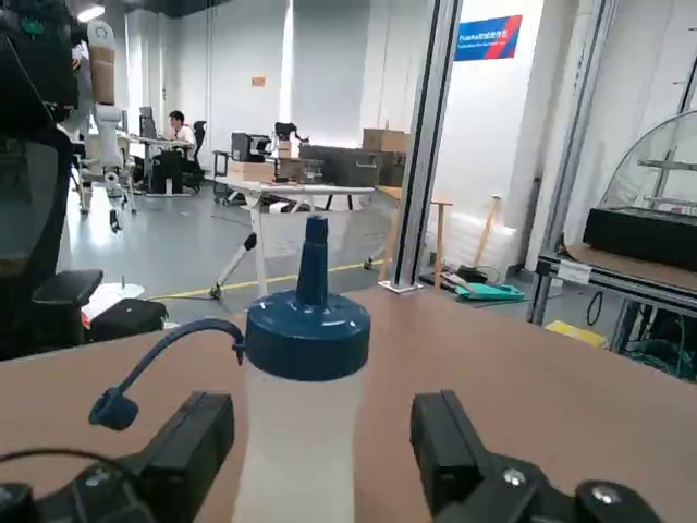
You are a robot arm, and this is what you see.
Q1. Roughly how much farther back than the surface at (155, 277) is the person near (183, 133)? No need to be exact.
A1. around 3.0m

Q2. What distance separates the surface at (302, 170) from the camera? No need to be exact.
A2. around 2.4m

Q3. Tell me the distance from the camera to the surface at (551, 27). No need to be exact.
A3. around 3.1m

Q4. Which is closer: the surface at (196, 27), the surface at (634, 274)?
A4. the surface at (634, 274)

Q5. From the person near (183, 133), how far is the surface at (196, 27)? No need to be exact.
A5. around 1.4m

